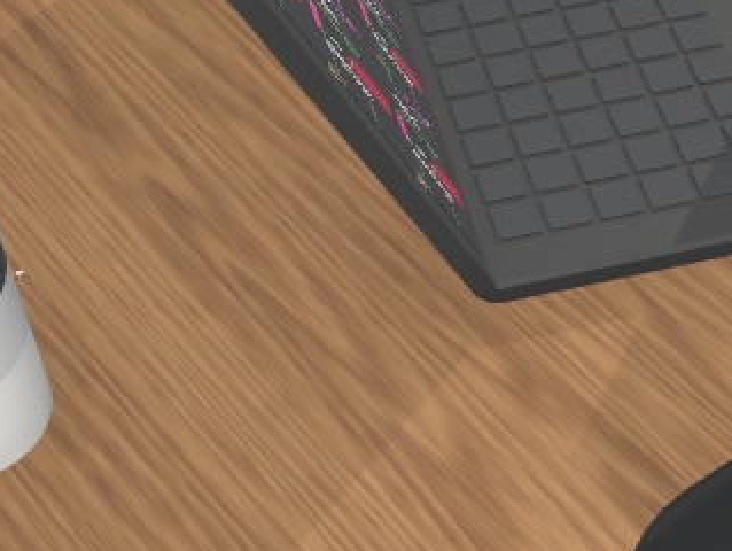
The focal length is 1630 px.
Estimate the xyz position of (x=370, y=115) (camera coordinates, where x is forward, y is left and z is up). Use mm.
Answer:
(514, -1, 50)

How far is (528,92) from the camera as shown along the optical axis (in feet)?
2.080

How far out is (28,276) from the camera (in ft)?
1.982

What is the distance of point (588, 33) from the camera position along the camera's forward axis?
2.147ft

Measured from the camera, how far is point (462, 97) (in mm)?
636

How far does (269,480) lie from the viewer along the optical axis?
539 millimetres

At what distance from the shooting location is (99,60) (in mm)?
679

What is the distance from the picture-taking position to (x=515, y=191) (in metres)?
0.601

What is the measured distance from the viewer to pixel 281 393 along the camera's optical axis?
1.846 feet

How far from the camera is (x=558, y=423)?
0.548 meters

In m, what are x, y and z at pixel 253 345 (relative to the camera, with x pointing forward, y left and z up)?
(0.577, 0.040, -0.025)
